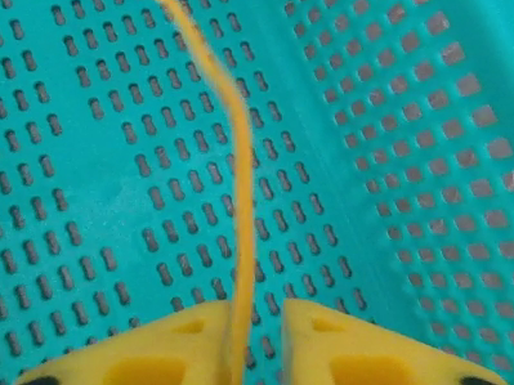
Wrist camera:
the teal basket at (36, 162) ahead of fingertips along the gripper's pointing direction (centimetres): 11.2
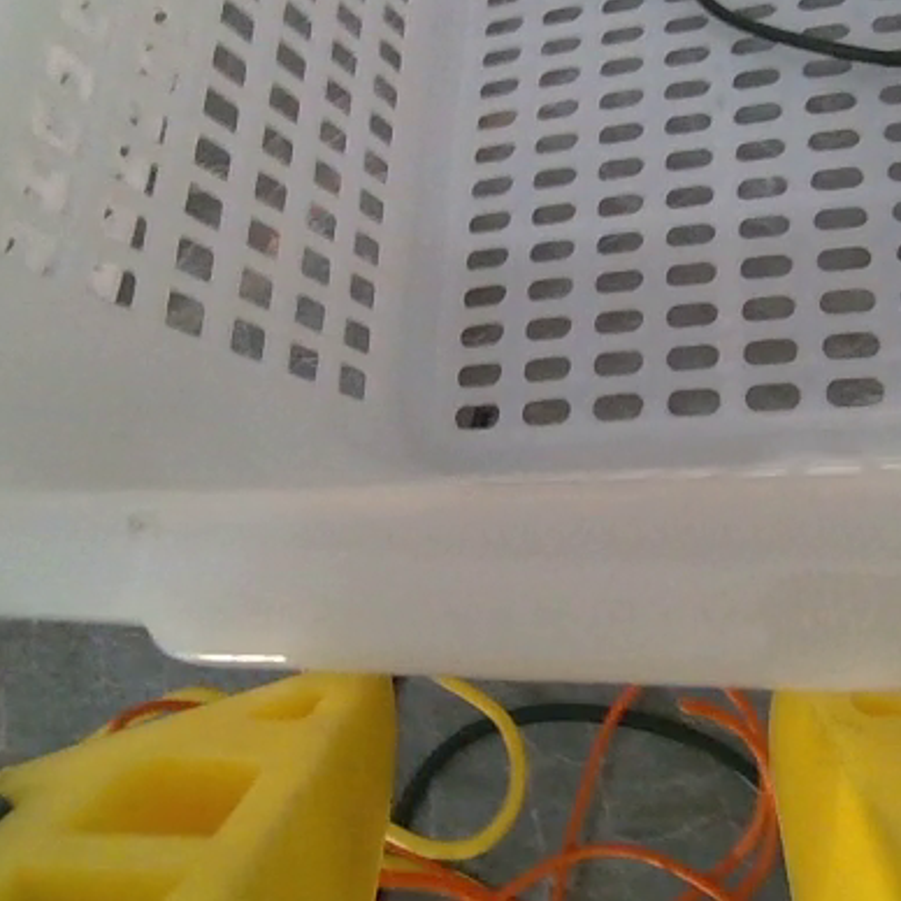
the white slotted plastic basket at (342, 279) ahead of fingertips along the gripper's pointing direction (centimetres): 11.3
